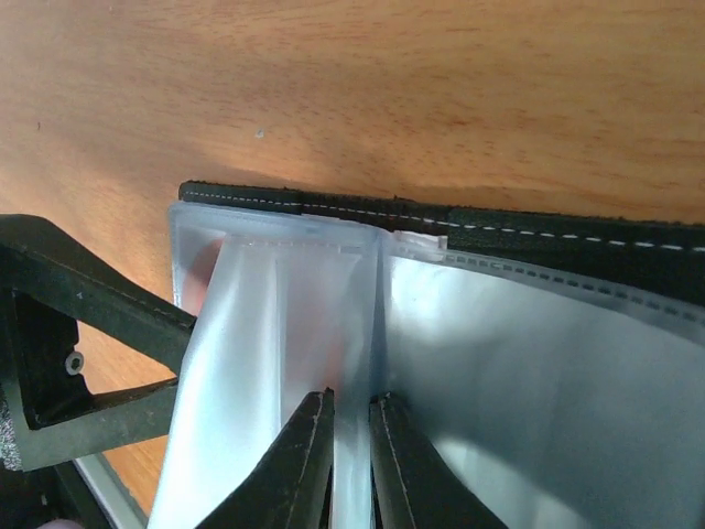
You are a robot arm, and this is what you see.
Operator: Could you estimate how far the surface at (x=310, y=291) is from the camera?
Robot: 0.096m
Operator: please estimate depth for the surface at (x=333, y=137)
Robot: 0.096m
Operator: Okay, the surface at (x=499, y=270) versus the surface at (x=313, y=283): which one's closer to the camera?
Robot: the surface at (x=499, y=270)
